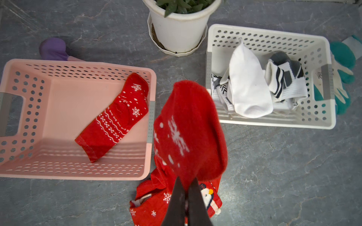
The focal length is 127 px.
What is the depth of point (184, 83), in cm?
8.9
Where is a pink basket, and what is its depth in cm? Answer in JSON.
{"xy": [78, 172], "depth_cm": 25.3}
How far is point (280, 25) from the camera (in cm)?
39.9
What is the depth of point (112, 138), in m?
0.317
